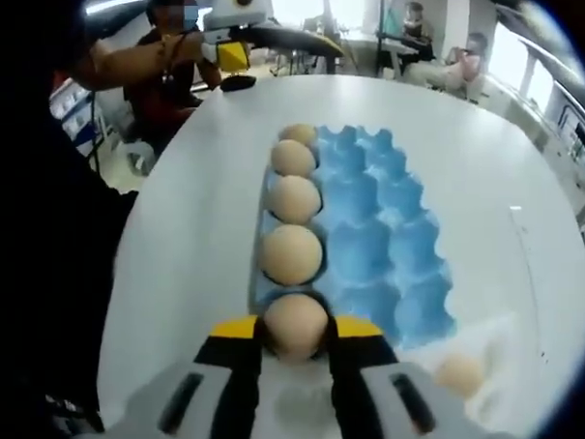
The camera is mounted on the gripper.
Need the farther of the spot at (128, 151) and the spot at (386, 239) from the camera. Answer: Probably the spot at (128, 151).
Please report the distance between the lens and the blue egg tray at pixel (394, 230). Answer in cm. Answer: About 14.0 cm.
How far away from the viewer does the spot at (351, 185) sit in cm? Answer: The spot at (351, 185) sits about 17.5 cm away.
What's the z-distance of the spot at (260, 103) from the camera in cm? Answer: Roughly 35.2 cm.
What depth does the camera see the spot at (376, 244) at in cm? Answer: 14.2 cm from the camera.
Depth to the spot at (279, 242), please. Answer in cm. Answer: That's 12.3 cm.
Compute the depth of the spot at (329, 113) in camera coordinates. Answer in cm. Answer: 30.5 cm.
Tell me how far it is between the spot at (279, 242) and the blue egg tray at pixel (394, 230). Answer in cm. Answer: ~8.7 cm
